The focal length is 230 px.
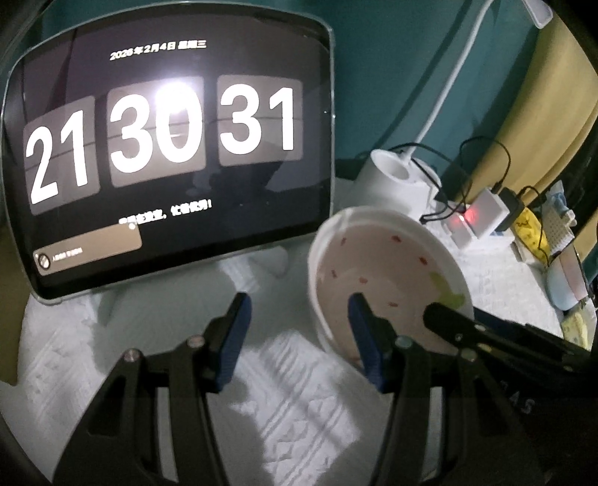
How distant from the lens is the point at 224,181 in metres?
0.131

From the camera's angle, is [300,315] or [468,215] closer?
[300,315]

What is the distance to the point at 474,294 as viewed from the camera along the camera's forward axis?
202 mm

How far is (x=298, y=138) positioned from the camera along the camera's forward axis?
0.145 meters

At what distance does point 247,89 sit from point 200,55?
0.127 ft

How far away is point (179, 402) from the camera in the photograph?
1.81 inches

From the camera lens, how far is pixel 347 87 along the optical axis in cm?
17.6

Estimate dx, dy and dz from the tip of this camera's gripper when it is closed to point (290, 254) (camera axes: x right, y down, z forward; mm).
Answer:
(-5, -25, 47)

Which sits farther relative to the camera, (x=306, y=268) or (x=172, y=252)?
(x=306, y=268)

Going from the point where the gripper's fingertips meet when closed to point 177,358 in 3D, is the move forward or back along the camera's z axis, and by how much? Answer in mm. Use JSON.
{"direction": "back", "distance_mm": 66}

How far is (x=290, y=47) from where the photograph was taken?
0.372 feet

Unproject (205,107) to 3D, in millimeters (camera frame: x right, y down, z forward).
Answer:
(-52, -76, 107)

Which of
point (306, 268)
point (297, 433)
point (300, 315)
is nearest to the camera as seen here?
point (297, 433)

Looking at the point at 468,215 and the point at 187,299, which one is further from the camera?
the point at 468,215

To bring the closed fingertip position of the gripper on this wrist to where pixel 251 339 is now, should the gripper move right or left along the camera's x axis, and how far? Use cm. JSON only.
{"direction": "left", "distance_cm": 2.8}

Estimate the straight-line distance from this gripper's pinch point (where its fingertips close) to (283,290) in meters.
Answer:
0.029

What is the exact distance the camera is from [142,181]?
0.104m

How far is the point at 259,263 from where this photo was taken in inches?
6.50

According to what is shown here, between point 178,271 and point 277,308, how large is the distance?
7.4 centimetres

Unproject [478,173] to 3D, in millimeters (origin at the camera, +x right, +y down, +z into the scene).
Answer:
(270, -101, 253)

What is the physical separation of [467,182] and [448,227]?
9.2 cm

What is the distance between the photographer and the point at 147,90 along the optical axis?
0.279 ft

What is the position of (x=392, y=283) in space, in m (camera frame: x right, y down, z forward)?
(0.077, 0.034, 0.172)

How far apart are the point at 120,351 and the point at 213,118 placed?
0.153 meters

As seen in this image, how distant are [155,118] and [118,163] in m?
0.032

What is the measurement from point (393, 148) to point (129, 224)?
0.726 feet

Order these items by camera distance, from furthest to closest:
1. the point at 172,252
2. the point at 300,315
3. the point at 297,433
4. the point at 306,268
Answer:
the point at 306,268, the point at 300,315, the point at 172,252, the point at 297,433
